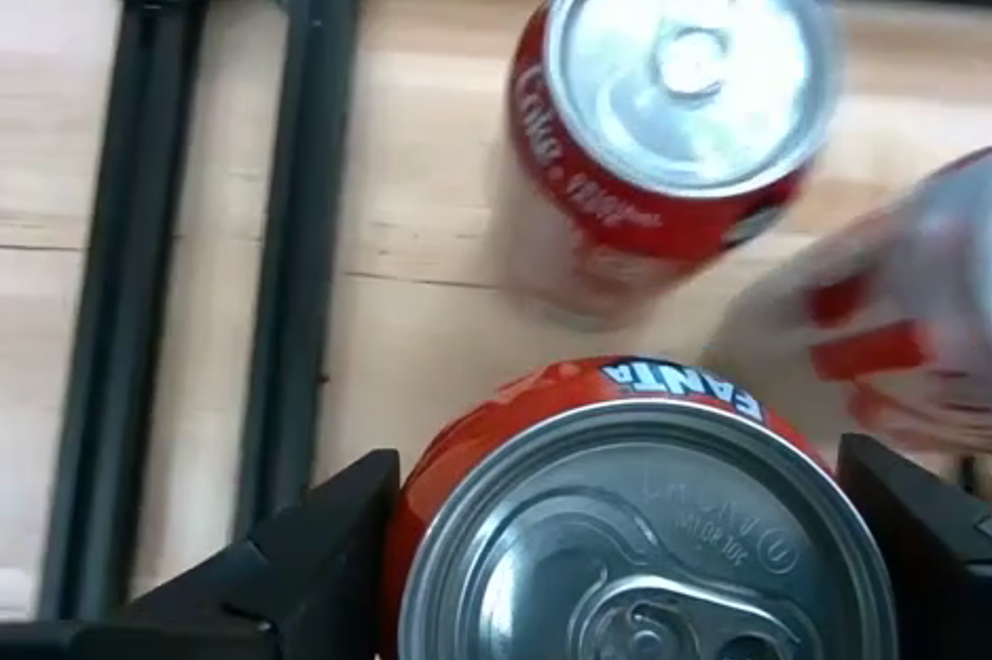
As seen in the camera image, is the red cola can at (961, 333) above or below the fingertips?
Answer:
Above.
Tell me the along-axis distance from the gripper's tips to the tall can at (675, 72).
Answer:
3.6 cm.
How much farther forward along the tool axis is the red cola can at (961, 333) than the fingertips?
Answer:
2.2 cm.
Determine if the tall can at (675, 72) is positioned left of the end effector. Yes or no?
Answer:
No.
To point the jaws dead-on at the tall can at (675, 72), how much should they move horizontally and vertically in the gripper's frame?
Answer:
2.1 cm to the right, 6.2 cm up.
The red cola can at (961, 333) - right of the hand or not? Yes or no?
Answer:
Yes.
